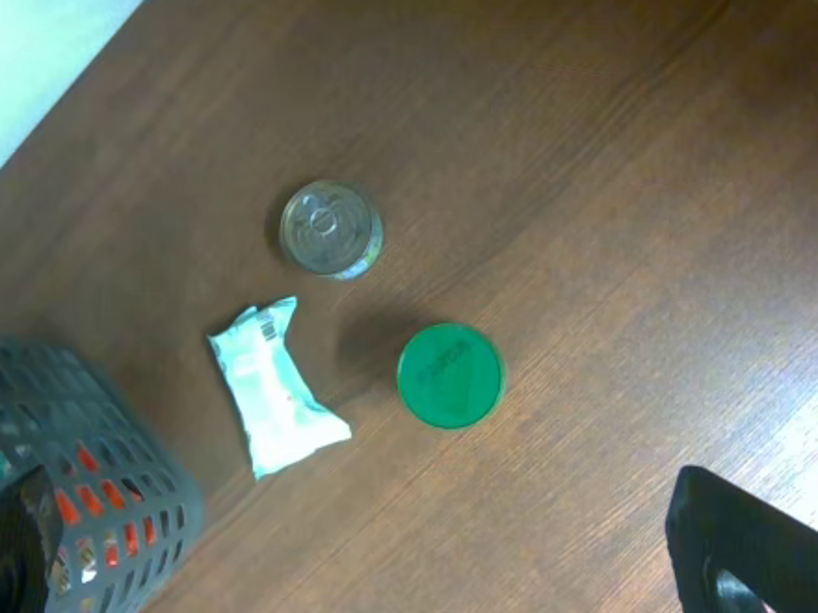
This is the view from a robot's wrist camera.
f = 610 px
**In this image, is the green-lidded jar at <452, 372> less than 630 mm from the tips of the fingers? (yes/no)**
yes

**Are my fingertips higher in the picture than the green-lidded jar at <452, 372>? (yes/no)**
No.

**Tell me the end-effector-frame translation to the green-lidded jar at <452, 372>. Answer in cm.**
Using the gripper's own axes, the move from the fingertips to the green-lidded jar at <452, 372> is 5 cm to the right, 14 cm down and 25 cm forward.

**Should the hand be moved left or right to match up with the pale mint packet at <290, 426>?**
Compared with the jaws, the pale mint packet at <290, 426> is off to the left.

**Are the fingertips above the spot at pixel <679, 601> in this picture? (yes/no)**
Yes.

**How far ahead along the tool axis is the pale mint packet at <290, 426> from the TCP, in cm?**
The fingertips would come level with the pale mint packet at <290, 426> after a forward move of 29 cm.

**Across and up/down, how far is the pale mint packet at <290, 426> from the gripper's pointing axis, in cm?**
The alignment correction needed for the pale mint packet at <290, 426> in gripper coordinates is 6 cm to the left and 22 cm down.

